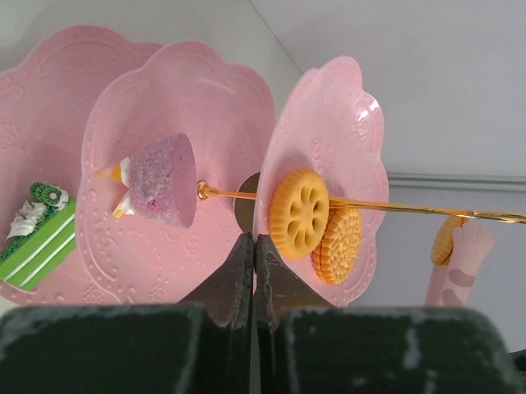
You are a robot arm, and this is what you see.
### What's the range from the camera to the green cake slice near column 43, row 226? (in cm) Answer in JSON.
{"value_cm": 23.6}

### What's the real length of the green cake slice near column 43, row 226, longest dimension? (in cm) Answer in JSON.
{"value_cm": 7.6}

